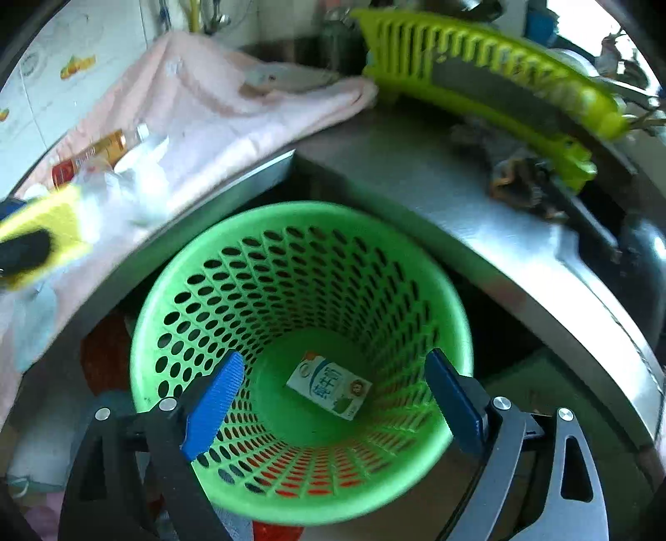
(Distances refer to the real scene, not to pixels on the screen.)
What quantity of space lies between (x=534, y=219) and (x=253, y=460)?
1.217ft

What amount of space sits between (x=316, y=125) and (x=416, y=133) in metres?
0.126

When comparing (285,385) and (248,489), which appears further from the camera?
(285,385)

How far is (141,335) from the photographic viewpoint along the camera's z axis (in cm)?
17.0

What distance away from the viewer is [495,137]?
223mm

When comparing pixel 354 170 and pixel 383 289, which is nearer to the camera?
pixel 354 170

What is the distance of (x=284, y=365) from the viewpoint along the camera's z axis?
1.253ft

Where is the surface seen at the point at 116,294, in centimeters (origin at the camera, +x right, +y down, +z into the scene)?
(-20.7, 1.1, 18.2)

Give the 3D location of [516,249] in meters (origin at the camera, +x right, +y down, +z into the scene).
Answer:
(0.158, -0.029, 0.177)

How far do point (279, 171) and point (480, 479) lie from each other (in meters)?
0.294

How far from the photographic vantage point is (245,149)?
0.222m

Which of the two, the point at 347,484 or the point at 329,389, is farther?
the point at 329,389

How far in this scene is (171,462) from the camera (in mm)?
44

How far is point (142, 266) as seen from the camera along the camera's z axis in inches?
7.65

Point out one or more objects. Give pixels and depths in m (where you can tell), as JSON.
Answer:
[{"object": "amber bottle", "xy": [95, 152]}, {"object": "basket", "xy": [291, 216], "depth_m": 0.241}]

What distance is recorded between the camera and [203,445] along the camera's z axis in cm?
6.6

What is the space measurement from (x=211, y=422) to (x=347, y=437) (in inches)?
11.78

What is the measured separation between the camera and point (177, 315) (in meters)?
0.218
